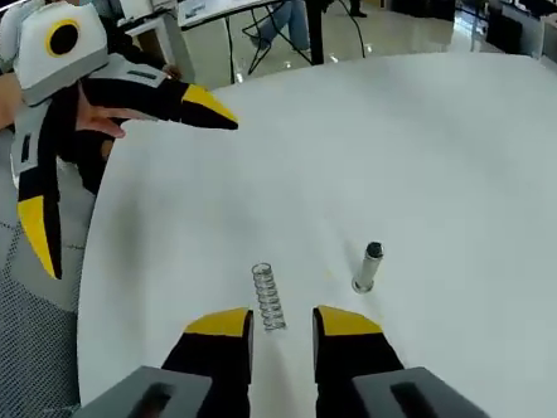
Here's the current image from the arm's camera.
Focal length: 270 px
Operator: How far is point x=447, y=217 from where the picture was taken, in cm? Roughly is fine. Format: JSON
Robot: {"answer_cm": 22}
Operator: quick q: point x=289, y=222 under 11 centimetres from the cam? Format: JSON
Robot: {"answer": false}
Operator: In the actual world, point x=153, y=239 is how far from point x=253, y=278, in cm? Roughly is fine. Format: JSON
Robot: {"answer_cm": 11}
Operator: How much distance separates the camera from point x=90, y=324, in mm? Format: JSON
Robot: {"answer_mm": 192}
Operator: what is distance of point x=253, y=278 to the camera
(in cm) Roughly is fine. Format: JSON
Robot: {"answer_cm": 21}
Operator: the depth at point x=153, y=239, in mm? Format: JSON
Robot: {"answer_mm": 245}
